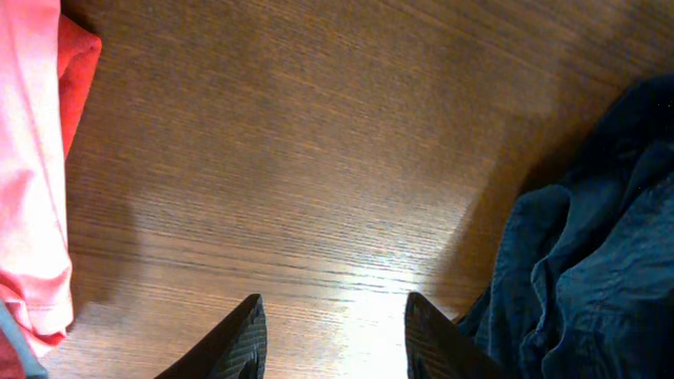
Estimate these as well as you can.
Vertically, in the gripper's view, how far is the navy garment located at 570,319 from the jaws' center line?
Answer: Down by 9.2 cm
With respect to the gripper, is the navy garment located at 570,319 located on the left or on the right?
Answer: Right
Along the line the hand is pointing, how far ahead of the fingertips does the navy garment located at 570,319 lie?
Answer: ~8.2 cm
